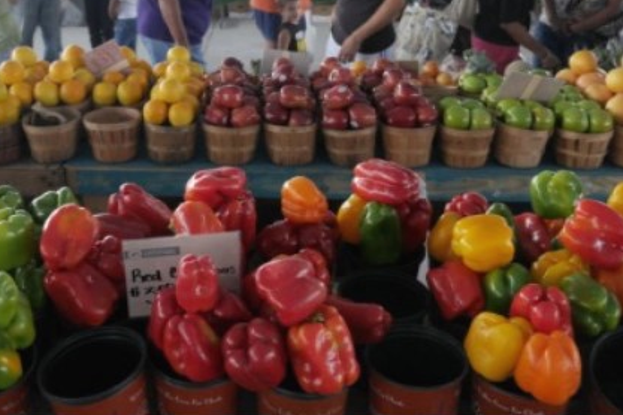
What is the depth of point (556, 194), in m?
1.592
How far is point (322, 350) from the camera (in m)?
1.102
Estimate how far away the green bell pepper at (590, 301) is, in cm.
126.7
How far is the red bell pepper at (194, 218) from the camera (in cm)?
135.4
